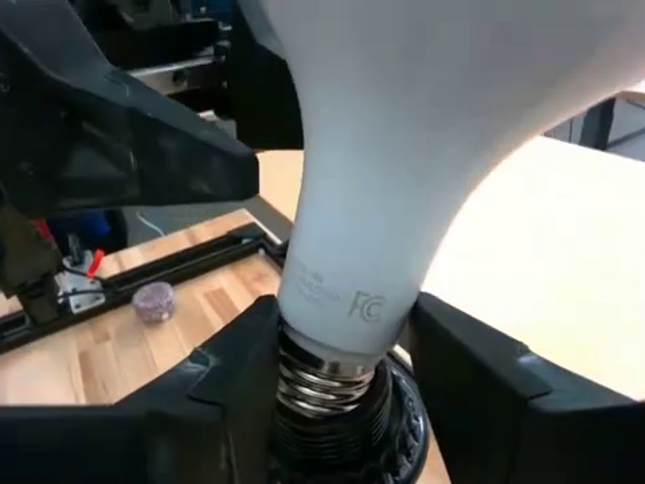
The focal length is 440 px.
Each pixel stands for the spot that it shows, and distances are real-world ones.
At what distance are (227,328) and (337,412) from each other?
0.120ft

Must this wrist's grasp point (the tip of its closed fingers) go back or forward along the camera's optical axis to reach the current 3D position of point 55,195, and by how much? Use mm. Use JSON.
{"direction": "forward", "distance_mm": 23}

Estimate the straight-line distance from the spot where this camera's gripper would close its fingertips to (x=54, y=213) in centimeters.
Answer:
10.0

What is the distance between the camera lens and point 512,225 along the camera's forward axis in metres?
0.795

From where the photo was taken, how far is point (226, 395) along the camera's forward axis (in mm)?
61

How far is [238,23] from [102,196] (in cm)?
7.5

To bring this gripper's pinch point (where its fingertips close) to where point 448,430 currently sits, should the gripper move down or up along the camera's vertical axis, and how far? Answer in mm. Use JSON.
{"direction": "down", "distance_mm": 19}

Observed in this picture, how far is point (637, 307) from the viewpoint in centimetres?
59.1

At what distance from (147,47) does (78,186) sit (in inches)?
2.80

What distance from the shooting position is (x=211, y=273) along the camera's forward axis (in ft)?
2.524

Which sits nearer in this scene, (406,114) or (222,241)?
(406,114)

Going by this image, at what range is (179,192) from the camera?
0.115m

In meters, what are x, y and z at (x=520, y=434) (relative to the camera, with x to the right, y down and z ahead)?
(0.028, 0.027, 0.062)

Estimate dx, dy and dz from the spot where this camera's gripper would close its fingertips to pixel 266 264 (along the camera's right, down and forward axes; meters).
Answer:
(-0.108, 0.021, 0.669)

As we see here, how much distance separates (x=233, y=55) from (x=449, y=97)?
0.111m

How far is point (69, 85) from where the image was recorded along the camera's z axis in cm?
11.0

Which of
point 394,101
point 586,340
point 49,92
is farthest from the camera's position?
point 586,340

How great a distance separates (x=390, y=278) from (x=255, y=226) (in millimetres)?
784

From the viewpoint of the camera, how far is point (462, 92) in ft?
0.226

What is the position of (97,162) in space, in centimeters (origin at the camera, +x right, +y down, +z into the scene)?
(-6.4, -2.3, 12.3)

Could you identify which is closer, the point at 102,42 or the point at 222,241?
the point at 102,42

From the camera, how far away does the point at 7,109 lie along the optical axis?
12.2 cm

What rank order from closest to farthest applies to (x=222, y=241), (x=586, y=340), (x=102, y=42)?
(x=102, y=42) → (x=586, y=340) → (x=222, y=241)

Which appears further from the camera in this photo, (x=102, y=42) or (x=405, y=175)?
(x=102, y=42)

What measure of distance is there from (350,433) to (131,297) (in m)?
0.691

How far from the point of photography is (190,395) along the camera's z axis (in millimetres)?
60

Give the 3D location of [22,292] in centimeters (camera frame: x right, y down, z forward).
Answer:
(-43.1, 7.2, 61.9)
